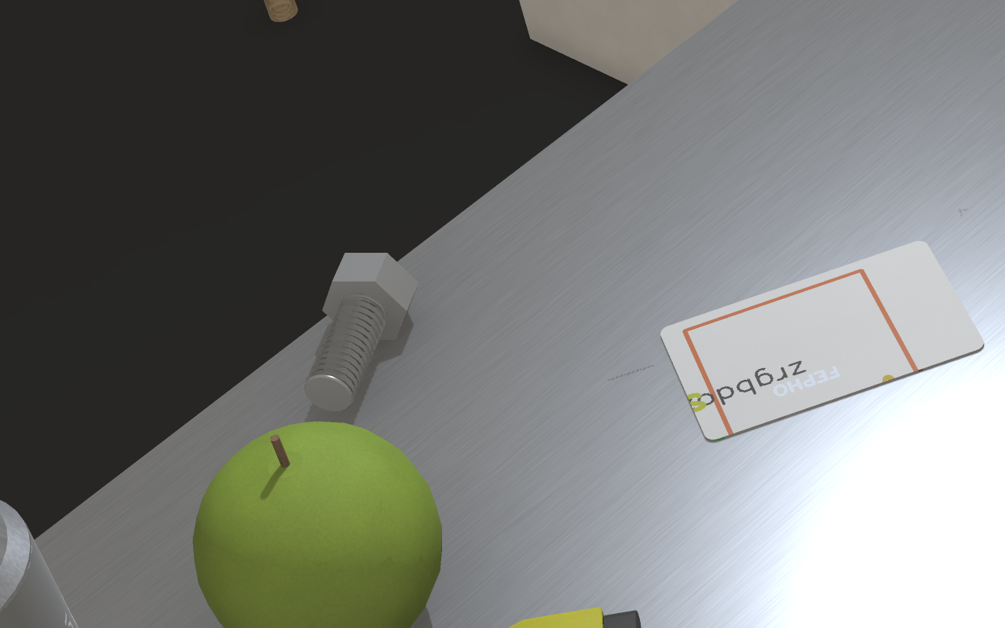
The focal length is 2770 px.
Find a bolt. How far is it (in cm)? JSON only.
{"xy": [358, 324], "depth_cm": 85.2}
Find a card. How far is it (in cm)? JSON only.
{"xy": [819, 340], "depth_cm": 82.5}
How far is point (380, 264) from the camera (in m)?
0.862
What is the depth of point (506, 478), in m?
0.814
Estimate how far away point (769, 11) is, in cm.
95.4
